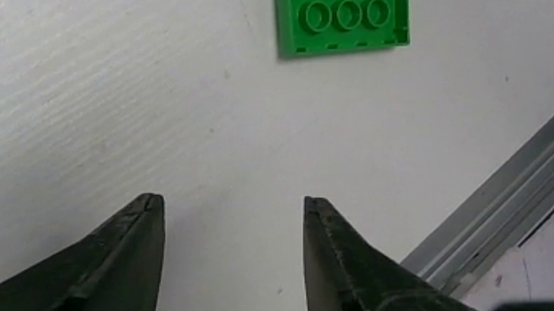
the green lego at (328,14) lateral offset from the gripper axis: 4 cm right.
the green lego at (328,14) approach-axis distance ahead of gripper: 12 cm.
